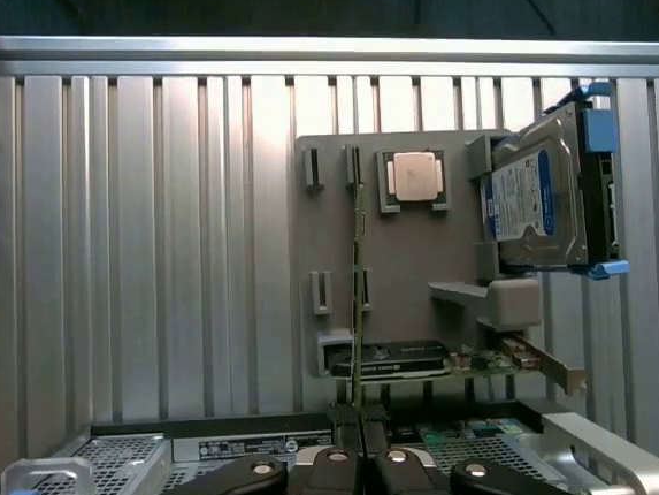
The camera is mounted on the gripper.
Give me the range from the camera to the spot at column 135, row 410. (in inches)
15.6
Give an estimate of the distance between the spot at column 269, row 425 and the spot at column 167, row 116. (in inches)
11.4
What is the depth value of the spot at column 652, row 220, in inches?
17.3
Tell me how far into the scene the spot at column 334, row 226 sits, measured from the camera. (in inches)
16.1
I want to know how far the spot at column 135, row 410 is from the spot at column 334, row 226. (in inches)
9.4
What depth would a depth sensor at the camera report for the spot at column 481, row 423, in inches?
15.4
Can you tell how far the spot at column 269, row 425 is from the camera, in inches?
15.4
